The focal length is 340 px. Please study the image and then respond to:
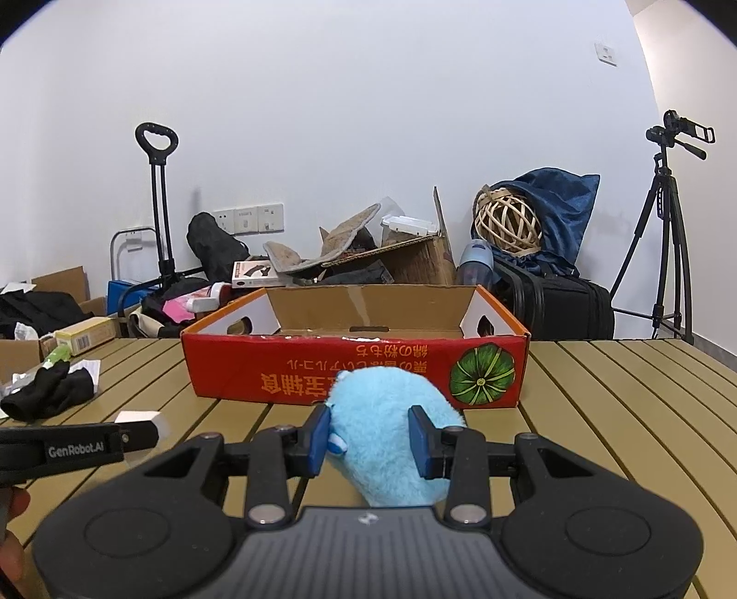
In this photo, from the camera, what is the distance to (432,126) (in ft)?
2.97

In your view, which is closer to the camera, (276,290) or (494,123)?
(276,290)

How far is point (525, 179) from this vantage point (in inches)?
32.35

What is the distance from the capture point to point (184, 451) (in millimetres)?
78

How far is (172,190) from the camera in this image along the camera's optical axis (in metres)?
1.02

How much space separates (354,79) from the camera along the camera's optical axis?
873 millimetres

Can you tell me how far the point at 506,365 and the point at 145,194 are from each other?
1.34 metres

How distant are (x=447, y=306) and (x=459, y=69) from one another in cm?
88.6

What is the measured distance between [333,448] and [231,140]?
46.04 inches

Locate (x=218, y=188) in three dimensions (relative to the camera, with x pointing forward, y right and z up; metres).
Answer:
(1.011, -0.514, 0.491)

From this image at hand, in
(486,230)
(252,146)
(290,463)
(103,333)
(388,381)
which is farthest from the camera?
(252,146)

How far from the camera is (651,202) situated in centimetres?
67.1

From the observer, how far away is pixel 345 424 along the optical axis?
142mm

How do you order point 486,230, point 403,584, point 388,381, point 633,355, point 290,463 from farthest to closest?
point 486,230 > point 633,355 > point 388,381 > point 290,463 > point 403,584

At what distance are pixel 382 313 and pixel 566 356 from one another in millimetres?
277

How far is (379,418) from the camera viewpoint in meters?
0.14

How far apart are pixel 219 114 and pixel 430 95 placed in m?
0.71

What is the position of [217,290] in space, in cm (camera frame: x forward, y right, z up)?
(65.0, -31.3, 8.6)

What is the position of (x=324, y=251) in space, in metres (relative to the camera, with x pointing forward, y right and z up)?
(0.716, -0.097, 0.173)

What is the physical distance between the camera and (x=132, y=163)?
3.211 feet

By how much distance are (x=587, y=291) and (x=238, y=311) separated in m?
0.69

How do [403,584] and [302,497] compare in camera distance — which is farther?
[302,497]

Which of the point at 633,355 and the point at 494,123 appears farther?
the point at 494,123
